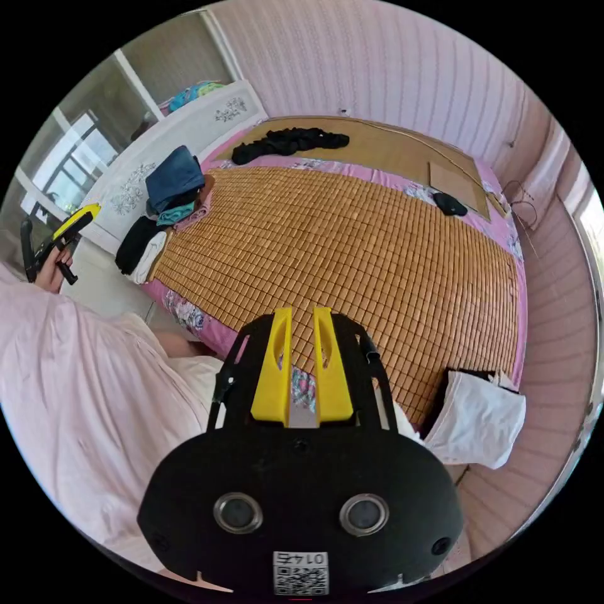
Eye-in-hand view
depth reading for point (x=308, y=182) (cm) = 71.8
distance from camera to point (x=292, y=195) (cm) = 70.5
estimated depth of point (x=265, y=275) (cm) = 61.6
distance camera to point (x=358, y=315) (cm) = 52.4
